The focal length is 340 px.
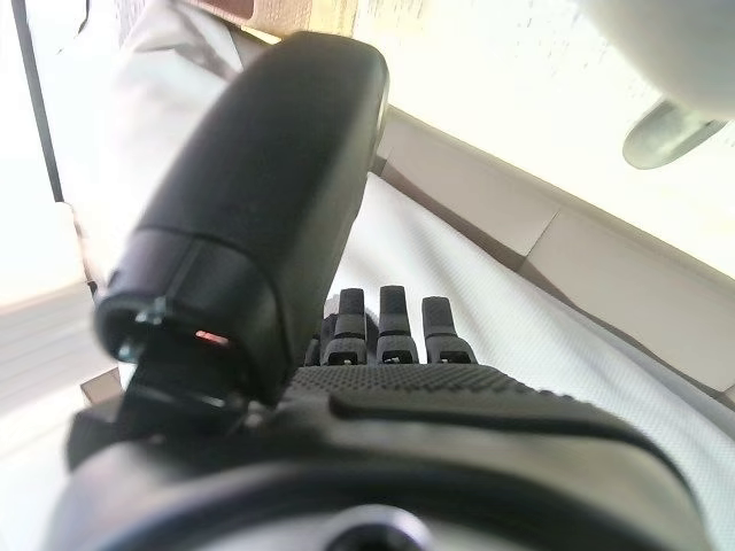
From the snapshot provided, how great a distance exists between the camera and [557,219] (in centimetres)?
38.1

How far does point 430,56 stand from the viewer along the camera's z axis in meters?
0.640

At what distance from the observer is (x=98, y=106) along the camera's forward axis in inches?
22.95

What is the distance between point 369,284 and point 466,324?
10.2 cm

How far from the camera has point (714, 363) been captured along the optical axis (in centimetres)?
32.2

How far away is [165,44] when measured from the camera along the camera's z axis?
0.583 m

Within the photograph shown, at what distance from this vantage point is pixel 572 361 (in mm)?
307

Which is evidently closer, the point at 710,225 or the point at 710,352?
the point at 710,352

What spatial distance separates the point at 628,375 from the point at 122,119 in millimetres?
726

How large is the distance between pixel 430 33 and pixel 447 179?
14.55 inches

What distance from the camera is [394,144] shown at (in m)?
0.464

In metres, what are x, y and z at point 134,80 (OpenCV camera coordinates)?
(-0.327, -0.308, 0.560)

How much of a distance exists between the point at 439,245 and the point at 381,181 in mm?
116

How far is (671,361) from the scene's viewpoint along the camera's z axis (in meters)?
0.335

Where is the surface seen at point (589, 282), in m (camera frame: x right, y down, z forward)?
(0.259, 0.010, 0.363)

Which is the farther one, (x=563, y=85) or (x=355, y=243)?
(x=563, y=85)

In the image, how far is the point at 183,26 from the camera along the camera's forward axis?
602mm

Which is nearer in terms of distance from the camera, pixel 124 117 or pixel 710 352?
pixel 710 352

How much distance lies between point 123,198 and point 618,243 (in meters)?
0.653

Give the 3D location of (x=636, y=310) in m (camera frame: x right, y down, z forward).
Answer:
(0.295, 0.037, 0.347)

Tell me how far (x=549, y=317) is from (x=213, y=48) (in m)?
0.638
